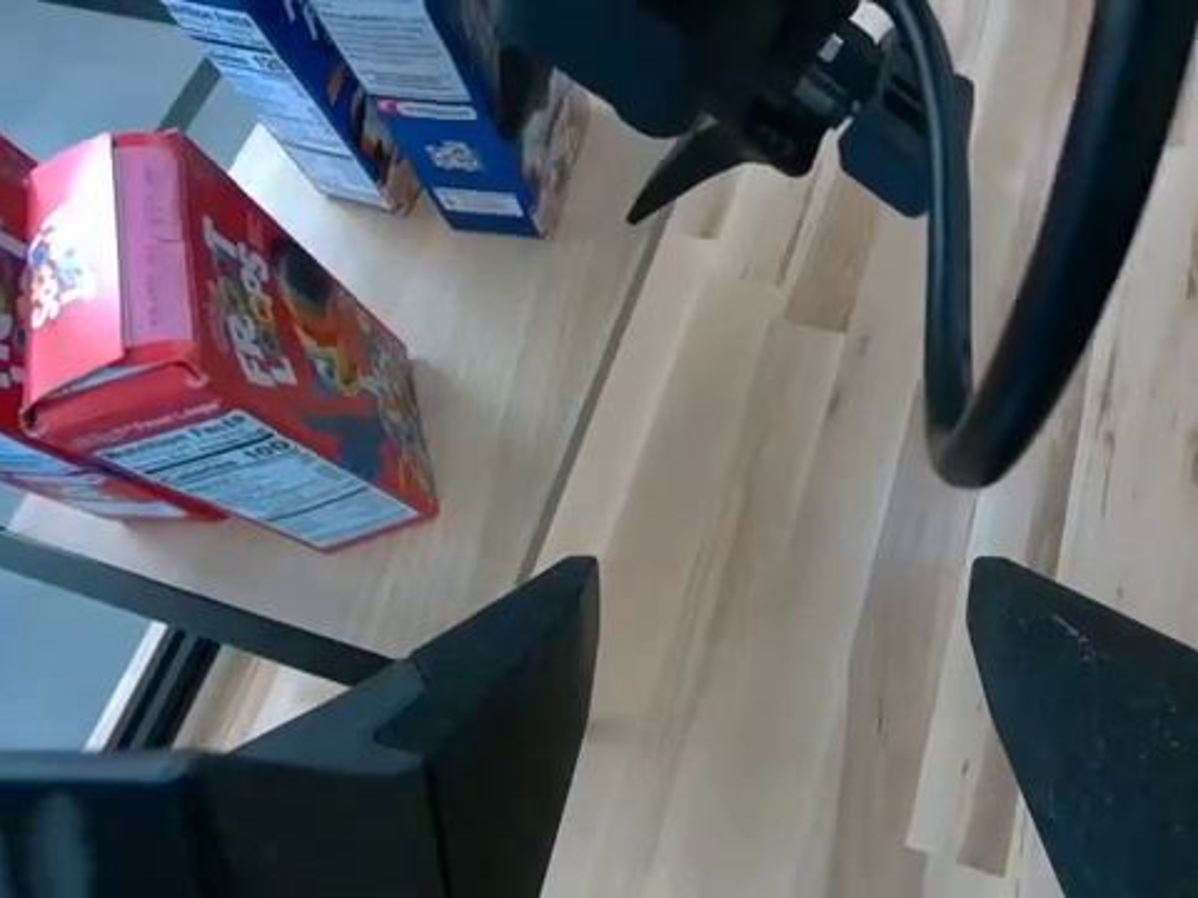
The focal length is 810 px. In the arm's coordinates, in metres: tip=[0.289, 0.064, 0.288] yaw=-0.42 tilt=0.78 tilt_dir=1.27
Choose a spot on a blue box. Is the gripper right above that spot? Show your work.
Blue box: pixel (270, 48)
Where the gripper would land: (819, 757)
Error right in the image ≈ -0.160 m
Error up in the image ≈ 0.194 m
Image right, in the arm's axes = (cos(yaw), sin(yaw)) = (cos(-0.42), sin(-0.42)) = (0.913, -0.408)
Image up, in the arm's axes = (-sin(yaw), cos(yaw)) = (0.408, 0.913)
Move = error right × image right + error up × image up = -0.160 × (0.913, -0.408) + 0.194 × (0.408, 0.913) = (-0.067, 0.242) m
Target = tip + move = (0.289, 0.064) + (-0.067, 0.242) = (0.222, 0.306) m
Distance to move = √((-0.067)² + 0.242²) = 0.251 m
Lined up (within 0.02 m)? 0.251 ≥ 0.02, so no
